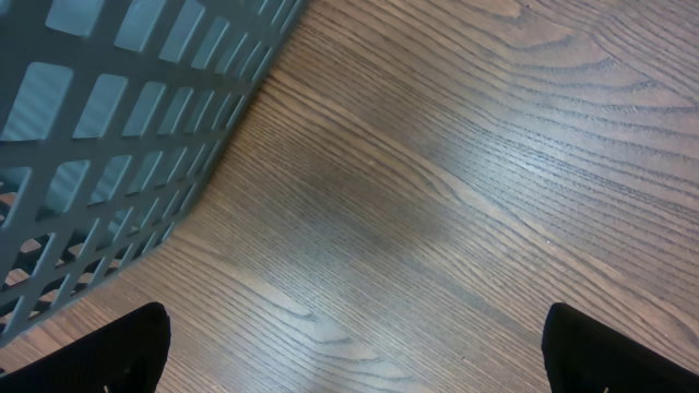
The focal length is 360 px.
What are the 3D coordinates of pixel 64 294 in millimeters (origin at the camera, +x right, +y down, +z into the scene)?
(-155, 53, 191)

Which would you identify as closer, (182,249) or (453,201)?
(453,201)

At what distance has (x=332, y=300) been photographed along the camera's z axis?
0.302m

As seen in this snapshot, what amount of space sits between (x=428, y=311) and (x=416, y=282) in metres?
0.027

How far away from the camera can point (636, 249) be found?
0.256 m

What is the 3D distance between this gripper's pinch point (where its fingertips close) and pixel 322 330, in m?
0.229

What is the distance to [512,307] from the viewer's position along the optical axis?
0.911 feet

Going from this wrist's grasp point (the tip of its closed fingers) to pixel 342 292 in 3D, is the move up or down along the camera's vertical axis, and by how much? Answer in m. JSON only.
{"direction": "down", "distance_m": 0.046}

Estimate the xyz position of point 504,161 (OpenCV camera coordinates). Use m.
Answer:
(0.113, -0.027, 0.261)

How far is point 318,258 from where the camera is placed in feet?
0.975

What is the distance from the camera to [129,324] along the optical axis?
8.0 cm

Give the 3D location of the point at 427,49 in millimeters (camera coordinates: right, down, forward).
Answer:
(56, -108, 258)

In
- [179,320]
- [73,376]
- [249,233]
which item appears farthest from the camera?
[179,320]

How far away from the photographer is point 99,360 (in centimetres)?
7.1

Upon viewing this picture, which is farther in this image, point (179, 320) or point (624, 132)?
point (179, 320)

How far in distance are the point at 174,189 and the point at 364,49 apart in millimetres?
173

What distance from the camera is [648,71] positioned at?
0.237 meters

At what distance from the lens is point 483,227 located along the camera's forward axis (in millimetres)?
271

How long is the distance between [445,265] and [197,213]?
215 mm

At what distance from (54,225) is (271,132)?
0.529 feet

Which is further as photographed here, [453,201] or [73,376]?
[453,201]

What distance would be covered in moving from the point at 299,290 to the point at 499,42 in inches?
9.77

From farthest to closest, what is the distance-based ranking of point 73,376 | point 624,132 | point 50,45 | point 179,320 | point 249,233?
point 179,320, point 249,233, point 624,132, point 50,45, point 73,376

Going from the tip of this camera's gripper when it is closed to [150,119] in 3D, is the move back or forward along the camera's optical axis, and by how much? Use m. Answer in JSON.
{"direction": "forward", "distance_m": 0.079}

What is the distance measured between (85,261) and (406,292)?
0.219m

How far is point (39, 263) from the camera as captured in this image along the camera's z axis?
158 millimetres

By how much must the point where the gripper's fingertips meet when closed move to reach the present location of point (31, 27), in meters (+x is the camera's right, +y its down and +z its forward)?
(-0.089, -0.082, 0.004)
